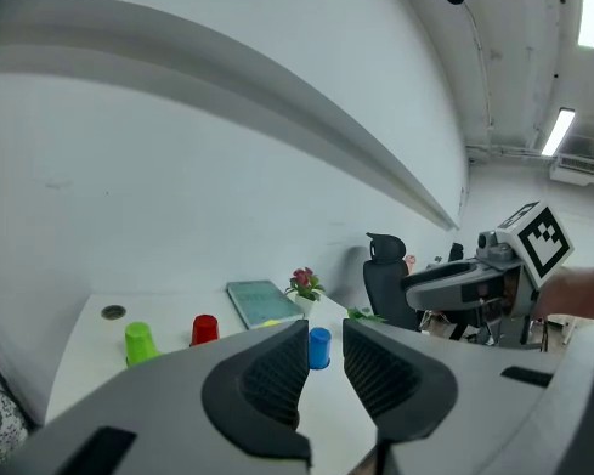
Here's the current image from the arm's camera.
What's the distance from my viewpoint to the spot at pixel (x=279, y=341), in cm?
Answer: 8.9 cm
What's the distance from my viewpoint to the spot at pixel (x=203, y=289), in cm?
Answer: 59.3 cm
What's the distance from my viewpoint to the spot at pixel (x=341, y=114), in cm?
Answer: 58.9 cm
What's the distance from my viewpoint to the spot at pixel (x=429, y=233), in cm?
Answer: 201.5 cm
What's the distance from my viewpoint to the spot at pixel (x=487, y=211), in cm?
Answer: 268.0 cm
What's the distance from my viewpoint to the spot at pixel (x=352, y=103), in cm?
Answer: 57.5 cm
